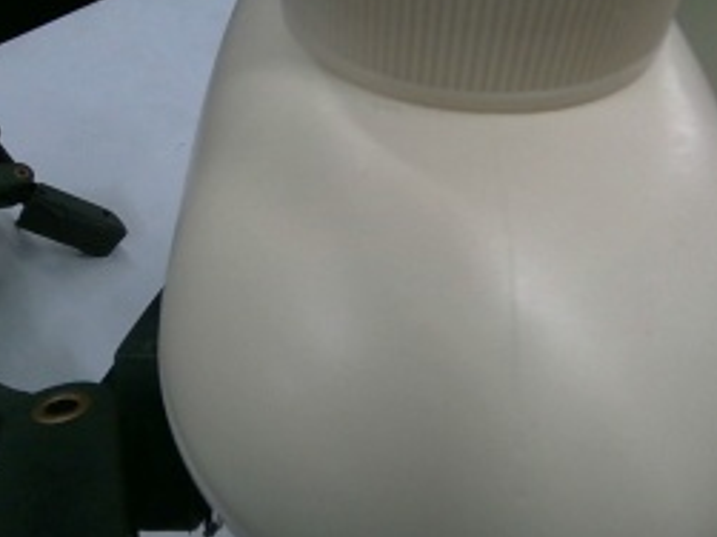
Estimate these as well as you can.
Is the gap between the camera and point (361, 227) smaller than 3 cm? no
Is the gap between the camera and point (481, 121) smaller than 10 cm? yes
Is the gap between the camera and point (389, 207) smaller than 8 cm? yes
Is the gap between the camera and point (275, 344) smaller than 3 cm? no
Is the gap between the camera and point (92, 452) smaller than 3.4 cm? no
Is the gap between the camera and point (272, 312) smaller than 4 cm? no
